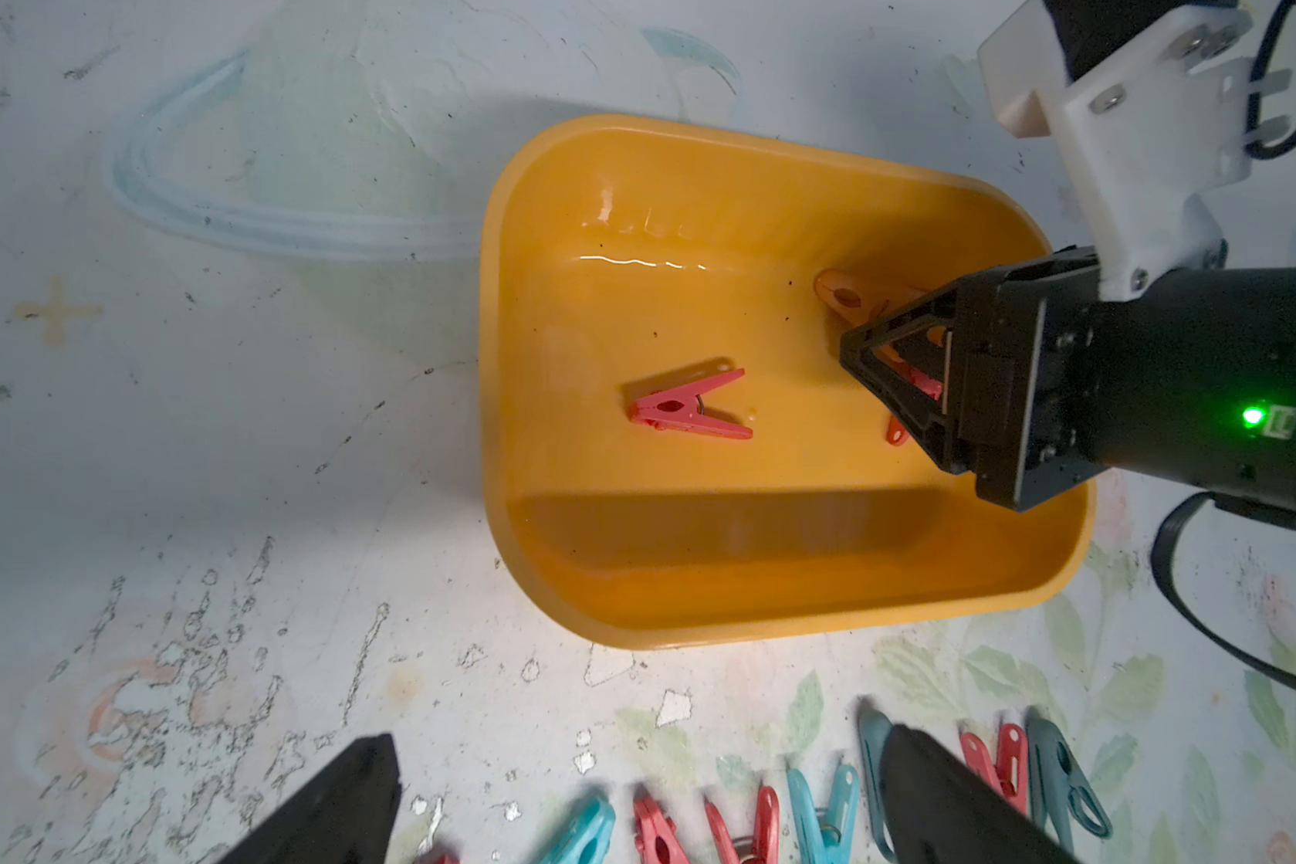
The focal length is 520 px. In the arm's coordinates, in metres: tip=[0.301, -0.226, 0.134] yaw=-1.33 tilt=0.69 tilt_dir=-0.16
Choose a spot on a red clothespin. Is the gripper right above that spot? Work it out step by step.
Red clothespin: pixel (672, 408)
Where the gripper would land: (546, 624)
Gap right in the picture ≈ 0.052 m
Gap up in the picture ≈ 0.085 m
Picture right, in the arm's axes = (cos(yaw), sin(yaw)) = (cos(-1.33), sin(-1.33)) = (0.238, -0.971)
Picture up, in the arm's axes = (-sin(yaw), cos(yaw)) = (0.971, 0.238)
Move = gap right · picture right + gap up · picture up = 0.052 · (0.238, -0.971) + 0.085 · (0.971, 0.238) = (0.095, -0.030) m
Goal = tip + move = (0.301, -0.226) + (0.095, -0.030) = (0.396, -0.256) m
Distance to move = √(0.095² + (-0.030)²) = 0.100 m
Lined up (within 0.02 m)? 0.100 ≥ 0.02, so no
